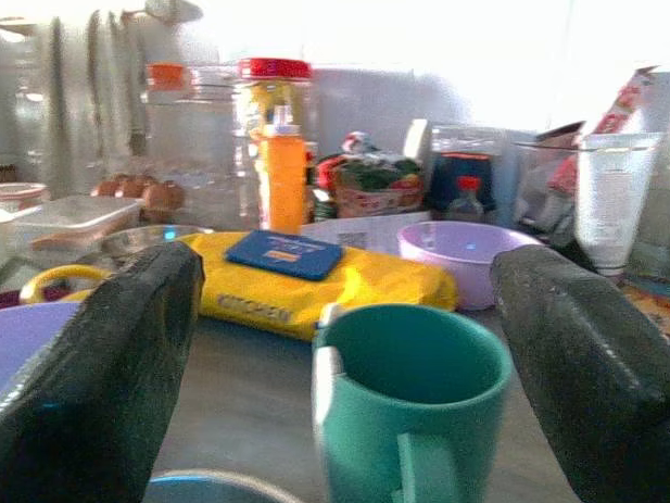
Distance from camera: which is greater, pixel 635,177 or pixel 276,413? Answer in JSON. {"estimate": "pixel 635,177"}
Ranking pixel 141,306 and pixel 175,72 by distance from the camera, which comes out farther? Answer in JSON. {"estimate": "pixel 175,72"}
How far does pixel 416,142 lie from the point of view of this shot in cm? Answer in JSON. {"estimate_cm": 58.0}
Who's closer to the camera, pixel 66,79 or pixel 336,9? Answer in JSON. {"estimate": "pixel 336,9"}
